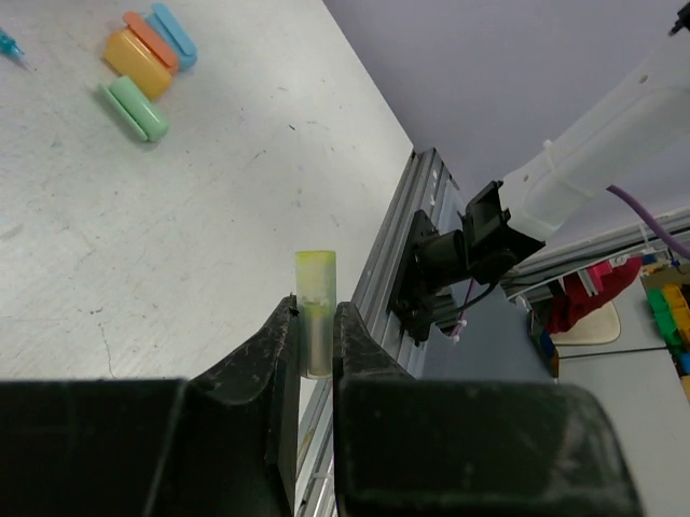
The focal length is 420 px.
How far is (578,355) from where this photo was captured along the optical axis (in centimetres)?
239.6

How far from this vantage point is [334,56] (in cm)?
56.1

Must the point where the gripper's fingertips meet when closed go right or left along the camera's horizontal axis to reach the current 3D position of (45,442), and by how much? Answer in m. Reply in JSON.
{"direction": "left", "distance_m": 0.016}

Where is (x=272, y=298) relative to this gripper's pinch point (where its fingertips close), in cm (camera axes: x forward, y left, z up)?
(17.7, 4.4, -1.1)

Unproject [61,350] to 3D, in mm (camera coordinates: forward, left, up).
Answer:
(203, 133, -43)

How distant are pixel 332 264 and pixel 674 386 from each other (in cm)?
262.5

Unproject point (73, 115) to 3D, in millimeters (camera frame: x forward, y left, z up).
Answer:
(247, 155, 87)

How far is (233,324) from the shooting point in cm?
28.9

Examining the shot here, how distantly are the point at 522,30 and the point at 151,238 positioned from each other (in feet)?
1.947

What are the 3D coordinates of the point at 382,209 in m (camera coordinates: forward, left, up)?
(0.522, -0.056, 0.065)

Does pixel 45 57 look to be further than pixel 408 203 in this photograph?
No

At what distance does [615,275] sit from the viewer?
1.610m

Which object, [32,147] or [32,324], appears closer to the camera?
[32,324]

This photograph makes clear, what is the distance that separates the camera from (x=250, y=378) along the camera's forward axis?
8.0 centimetres

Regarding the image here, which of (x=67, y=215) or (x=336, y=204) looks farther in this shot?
(x=336, y=204)

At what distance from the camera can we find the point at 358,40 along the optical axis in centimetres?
65.4

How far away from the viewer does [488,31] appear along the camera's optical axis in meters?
0.605

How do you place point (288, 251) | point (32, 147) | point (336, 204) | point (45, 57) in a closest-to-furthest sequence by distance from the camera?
point (32, 147) → point (45, 57) → point (288, 251) → point (336, 204)

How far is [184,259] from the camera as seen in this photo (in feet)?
0.904

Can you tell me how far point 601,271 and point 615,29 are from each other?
108.9 cm

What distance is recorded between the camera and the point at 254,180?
1.164 ft

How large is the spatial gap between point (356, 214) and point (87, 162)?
0.917 ft

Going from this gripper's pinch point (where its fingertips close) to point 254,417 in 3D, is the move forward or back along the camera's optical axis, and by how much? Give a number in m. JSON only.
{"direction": "back", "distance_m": 0.099}

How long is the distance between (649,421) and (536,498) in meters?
2.639

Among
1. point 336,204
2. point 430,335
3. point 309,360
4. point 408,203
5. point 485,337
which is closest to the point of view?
point 309,360

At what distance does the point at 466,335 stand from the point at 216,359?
0.424 m

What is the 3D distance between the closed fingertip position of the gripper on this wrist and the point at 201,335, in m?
0.145
